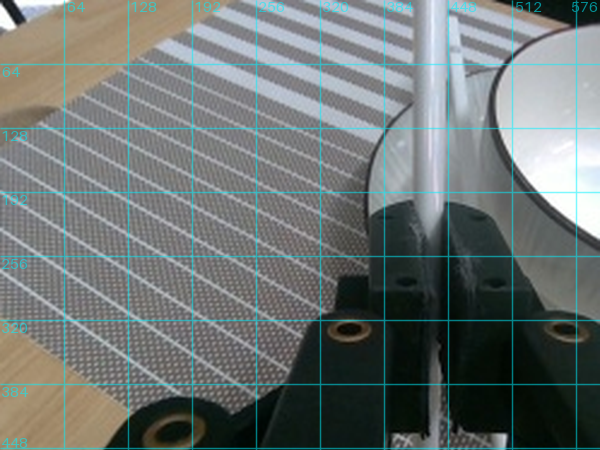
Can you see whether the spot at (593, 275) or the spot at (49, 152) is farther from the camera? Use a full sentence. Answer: Of the spot at (593, 275) and the spot at (49, 152), the one with the larger depth is the spot at (49, 152).
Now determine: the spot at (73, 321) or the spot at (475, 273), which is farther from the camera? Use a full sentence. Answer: Of the spot at (73, 321) and the spot at (475, 273), the one with the larger depth is the spot at (73, 321).
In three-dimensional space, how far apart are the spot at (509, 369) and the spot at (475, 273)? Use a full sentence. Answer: The straight-line distance between the spot at (509, 369) and the spot at (475, 273) is 0.6 inches.
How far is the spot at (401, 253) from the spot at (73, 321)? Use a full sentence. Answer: The straight-line distance between the spot at (401, 253) and the spot at (73, 321) is 5.9 inches.
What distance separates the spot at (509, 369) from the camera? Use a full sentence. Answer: In this image, the depth of the spot at (509, 369) is roughly 2.9 inches.
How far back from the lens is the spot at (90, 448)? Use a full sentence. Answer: The camera is separated from the spot at (90, 448) by 6.7 inches.
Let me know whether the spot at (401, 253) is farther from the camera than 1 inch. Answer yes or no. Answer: Yes.
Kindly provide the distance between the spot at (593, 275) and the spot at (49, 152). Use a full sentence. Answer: The straight-line distance between the spot at (593, 275) and the spot at (49, 152) is 9.2 inches.
